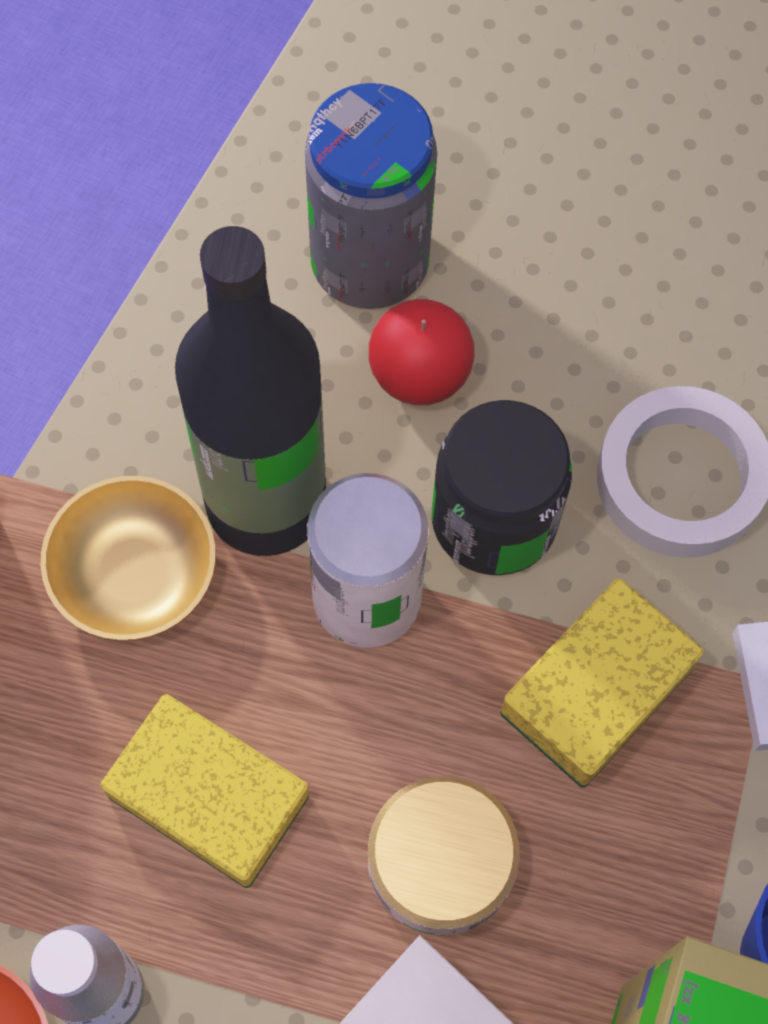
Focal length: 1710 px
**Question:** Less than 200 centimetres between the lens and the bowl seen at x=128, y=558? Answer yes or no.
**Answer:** yes

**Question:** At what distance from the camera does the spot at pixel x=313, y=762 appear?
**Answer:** 100.6 centimetres

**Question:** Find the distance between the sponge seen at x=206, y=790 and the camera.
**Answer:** 96.9 centimetres

